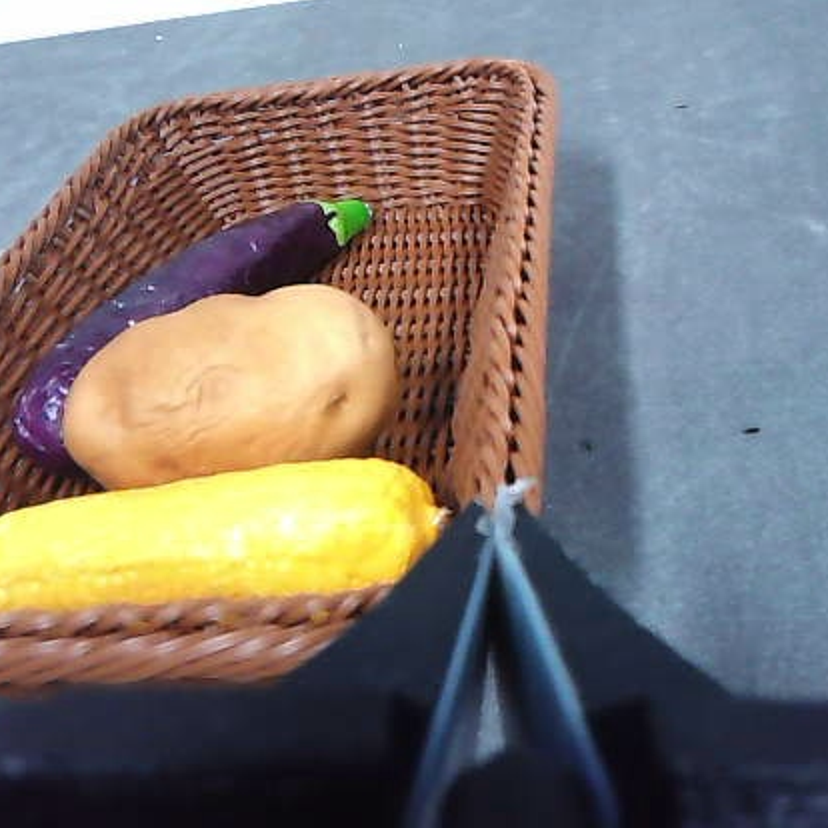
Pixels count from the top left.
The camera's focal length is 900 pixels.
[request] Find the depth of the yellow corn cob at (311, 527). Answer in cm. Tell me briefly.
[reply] The yellow corn cob at (311, 527) has a depth from the camera of 21.5cm.
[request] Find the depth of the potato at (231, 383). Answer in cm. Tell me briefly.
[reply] The potato at (231, 383) has a depth from the camera of 24.0cm.
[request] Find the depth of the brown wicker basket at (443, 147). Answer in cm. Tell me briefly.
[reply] The brown wicker basket at (443, 147) has a depth from the camera of 40.1cm.
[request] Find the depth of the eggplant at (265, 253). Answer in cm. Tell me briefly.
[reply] The eggplant at (265, 253) has a depth from the camera of 33.3cm.
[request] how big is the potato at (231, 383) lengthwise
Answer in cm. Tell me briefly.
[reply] The estimate for the length of the potato at (231, 383) is 9.0cm.
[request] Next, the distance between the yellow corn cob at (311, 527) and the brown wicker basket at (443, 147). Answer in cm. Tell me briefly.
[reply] The yellow corn cob at (311, 527) and the brown wicker basket at (443, 147) are 22.8cm apart.
